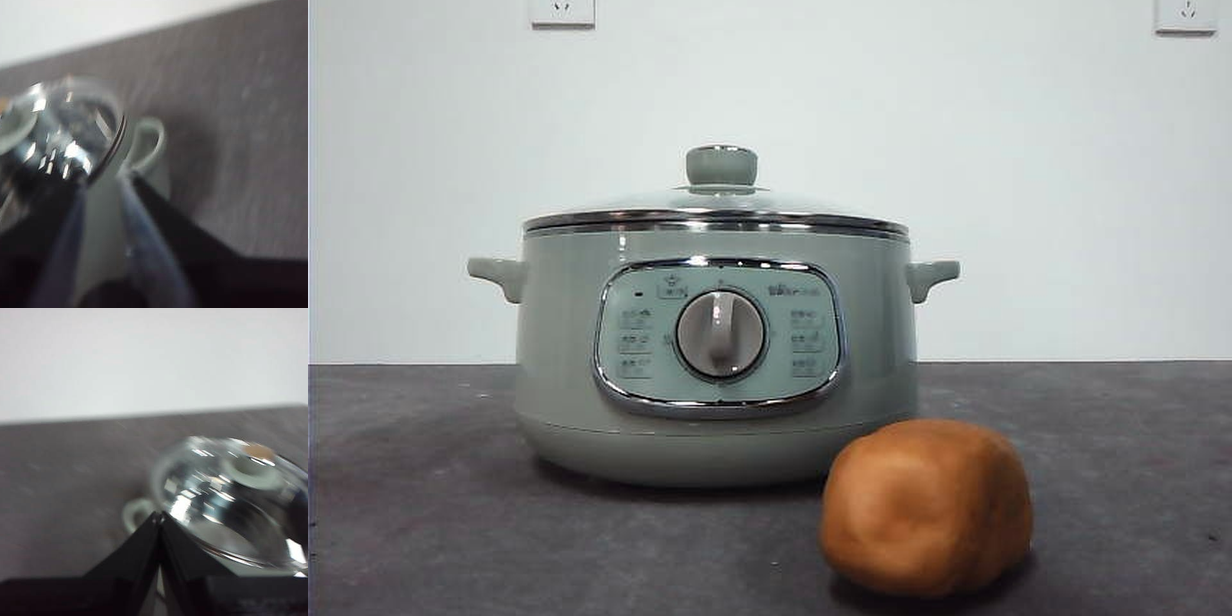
1. How far above or below the gripper's pointing line is the pot located at 111,200 in the wrist camera image? [centimetres]
down by 14.1
2. Tell me whether the pale green knob located at 5,127 is left or right of the end effector.
left
3. In gripper-forward terms, how far away is the pot located at 111,200 from the tips? [centimetres]
19.8
4. Tell me whether the jaws would still fall short of the pale green knob located at 5,127 once pushed 60 cm along their axis. (yes/no)
No
